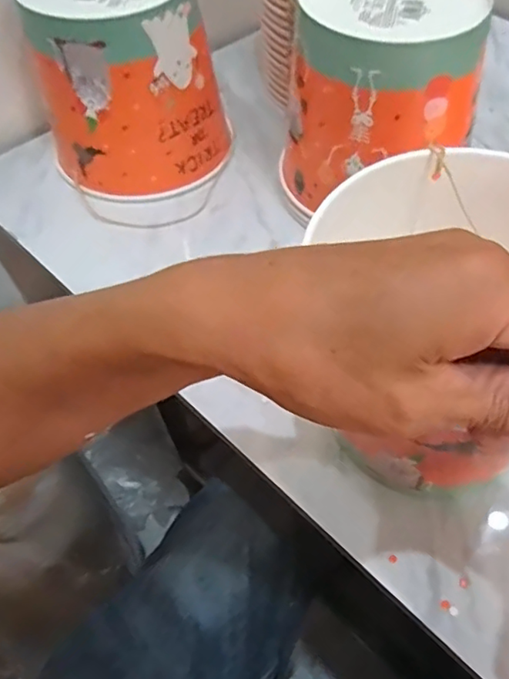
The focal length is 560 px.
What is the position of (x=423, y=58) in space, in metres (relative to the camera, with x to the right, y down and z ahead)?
(0.109, -0.176, 0.365)

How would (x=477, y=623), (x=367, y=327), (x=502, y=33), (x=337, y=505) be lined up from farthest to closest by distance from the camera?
(x=502, y=33) > (x=337, y=505) > (x=477, y=623) > (x=367, y=327)

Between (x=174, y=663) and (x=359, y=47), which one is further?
(x=174, y=663)

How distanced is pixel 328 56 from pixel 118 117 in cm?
17.1

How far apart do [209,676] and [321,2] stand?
491mm

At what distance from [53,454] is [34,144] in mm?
382

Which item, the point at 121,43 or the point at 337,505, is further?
the point at 121,43

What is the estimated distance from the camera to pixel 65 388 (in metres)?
0.24

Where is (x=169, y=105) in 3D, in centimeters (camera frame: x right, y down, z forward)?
(-6.3, -18.0, 46.7)

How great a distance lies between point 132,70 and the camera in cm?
44.0

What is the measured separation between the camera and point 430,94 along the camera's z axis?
37.8 centimetres

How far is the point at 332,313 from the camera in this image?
0.17m

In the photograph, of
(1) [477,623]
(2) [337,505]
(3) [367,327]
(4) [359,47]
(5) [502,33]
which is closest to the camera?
(3) [367,327]

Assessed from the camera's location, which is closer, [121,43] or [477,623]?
[477,623]

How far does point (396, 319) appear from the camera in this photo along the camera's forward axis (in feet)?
0.54

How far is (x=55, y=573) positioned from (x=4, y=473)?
0.38m

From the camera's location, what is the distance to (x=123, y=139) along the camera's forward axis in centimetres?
47.8

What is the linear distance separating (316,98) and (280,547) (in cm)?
34.2

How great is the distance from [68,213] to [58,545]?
0.33 meters

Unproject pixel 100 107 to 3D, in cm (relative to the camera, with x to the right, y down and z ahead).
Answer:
(-11.3, -17.2, 45.8)

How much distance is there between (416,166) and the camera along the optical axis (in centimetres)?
30.4

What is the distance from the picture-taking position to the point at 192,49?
0.46 metres

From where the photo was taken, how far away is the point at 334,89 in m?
0.39
